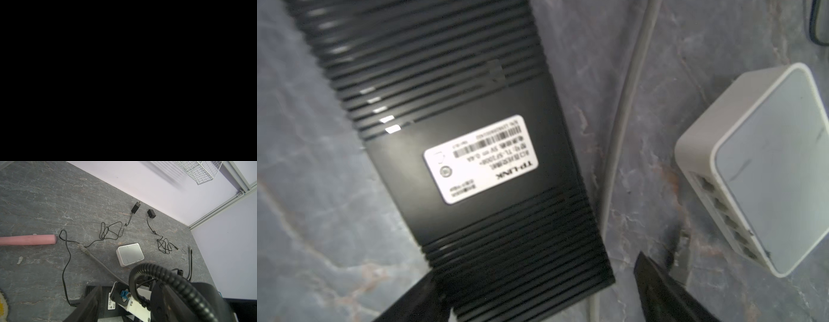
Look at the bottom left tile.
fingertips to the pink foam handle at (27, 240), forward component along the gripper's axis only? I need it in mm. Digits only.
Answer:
135
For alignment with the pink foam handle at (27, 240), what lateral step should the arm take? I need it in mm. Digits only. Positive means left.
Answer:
244
